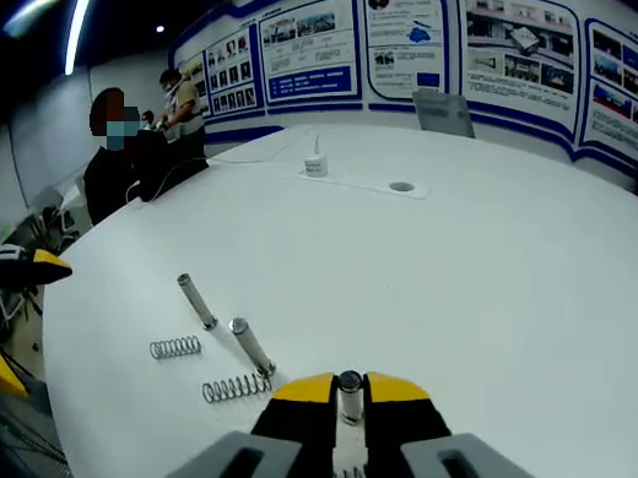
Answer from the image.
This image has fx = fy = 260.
Of point (190, 76) and point (249, 305), is the latter farther from the camera? Write 1 for yes and 0 for no. Answer: 0
distance camera point (503, 256)
(in inches) A rough figure will do. Number only. Answer: 10
In terms of distance to the camera, which is greater: point (394, 229) or point (335, 272)? Answer: point (394, 229)
Depth check: which is nearer the camera, point (345, 130) or point (342, 104)? Answer: point (345, 130)
I'm wondering how far point (394, 229) is from point (335, 272). (in inches) A rough figure will do. Number only. Answer: 4
